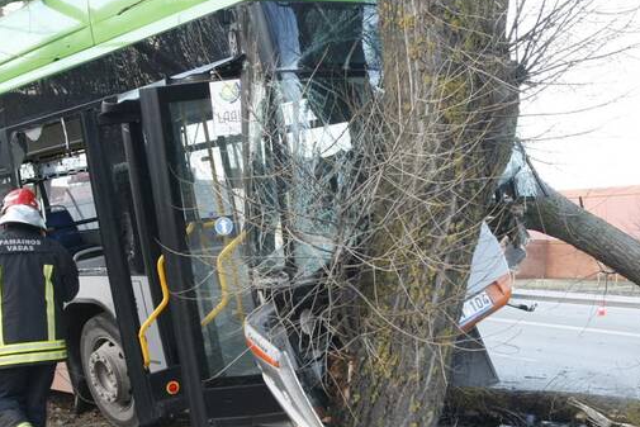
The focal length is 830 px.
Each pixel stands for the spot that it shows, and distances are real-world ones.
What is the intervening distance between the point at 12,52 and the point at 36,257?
8.58 feet

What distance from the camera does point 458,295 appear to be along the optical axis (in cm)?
425

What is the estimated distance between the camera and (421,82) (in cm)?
413

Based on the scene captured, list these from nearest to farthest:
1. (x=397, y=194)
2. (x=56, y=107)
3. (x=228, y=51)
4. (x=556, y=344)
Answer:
1. (x=397, y=194)
2. (x=228, y=51)
3. (x=56, y=107)
4. (x=556, y=344)

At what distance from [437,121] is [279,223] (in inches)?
37.4

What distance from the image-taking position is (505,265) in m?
5.17

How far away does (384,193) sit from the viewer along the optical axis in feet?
13.5

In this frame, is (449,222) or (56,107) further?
(56,107)

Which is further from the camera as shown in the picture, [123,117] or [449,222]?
[123,117]

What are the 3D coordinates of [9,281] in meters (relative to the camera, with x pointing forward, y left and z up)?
(5.16, 1.81, -0.41)

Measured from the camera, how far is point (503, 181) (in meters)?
5.20

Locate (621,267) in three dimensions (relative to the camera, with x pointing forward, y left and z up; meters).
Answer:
(5.46, -2.05, -0.37)

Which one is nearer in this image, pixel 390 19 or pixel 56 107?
pixel 390 19

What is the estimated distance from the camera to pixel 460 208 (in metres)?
4.17

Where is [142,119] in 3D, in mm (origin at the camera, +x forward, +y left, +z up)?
(4977, 1002, 533)

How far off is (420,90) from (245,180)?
1.02 metres

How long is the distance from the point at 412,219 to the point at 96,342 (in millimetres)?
3192

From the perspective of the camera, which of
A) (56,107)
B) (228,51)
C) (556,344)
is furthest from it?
(556,344)

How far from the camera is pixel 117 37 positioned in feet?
19.2

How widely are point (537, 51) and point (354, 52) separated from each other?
3.97 feet

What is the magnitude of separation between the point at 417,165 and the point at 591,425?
2.96 metres

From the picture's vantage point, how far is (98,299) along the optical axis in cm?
611

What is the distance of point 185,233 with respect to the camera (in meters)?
5.00
